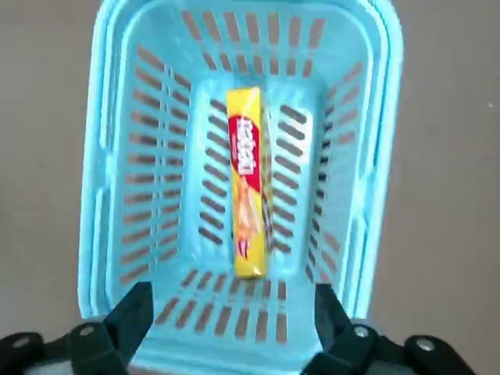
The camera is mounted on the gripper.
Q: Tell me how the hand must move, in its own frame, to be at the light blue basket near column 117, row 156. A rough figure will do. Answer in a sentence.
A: Relative to the jaws and in their own frame, the light blue basket is 4 inches to the left, 3 inches up and 4 inches forward.
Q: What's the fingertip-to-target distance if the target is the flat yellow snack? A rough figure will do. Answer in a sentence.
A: The flat yellow snack sits 6 inches from the gripper's fingertips.
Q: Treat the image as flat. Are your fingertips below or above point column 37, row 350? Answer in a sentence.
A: The fingertips appear above point column 37, row 350 in the image.
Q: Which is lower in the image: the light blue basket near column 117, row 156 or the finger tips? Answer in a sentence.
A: In the image, the finger tips appear lower than the light blue basket near column 117, row 156.
